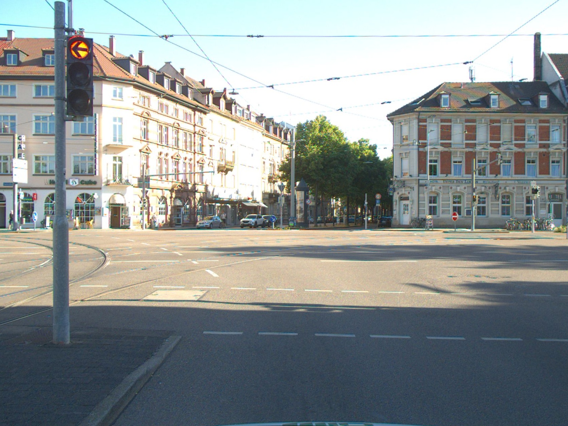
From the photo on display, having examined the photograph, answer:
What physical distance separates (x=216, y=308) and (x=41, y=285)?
14.0 ft

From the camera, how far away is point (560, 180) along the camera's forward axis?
57.3m

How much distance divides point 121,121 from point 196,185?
16824 mm

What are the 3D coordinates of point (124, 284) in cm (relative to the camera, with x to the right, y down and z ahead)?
(-305, 130, 1106)

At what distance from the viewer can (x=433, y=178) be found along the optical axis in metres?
57.3

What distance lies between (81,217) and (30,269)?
152 ft

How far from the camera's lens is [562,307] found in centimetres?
932

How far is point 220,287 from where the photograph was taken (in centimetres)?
1073

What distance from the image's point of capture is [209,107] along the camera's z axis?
76771mm

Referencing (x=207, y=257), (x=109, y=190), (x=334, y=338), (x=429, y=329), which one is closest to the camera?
(x=334, y=338)

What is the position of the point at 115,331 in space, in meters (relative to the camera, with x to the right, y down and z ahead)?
(-2.03, 1.36, 6.95)

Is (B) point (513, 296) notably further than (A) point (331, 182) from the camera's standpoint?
No

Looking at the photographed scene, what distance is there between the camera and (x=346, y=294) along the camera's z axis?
33.9ft

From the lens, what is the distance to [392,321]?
7968mm

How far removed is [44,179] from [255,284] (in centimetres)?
5213

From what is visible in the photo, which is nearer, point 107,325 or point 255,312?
point 107,325

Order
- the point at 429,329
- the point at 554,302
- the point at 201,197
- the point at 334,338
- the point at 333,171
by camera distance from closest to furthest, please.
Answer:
the point at 334,338 < the point at 429,329 < the point at 554,302 < the point at 333,171 < the point at 201,197

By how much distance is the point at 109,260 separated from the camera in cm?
1683

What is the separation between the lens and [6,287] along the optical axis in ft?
35.4

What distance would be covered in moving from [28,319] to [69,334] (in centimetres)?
178

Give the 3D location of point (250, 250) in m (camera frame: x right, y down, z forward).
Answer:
(-1.16, 1.26, 20.09)

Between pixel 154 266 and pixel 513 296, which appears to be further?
pixel 154 266

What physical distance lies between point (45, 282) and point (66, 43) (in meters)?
6.65
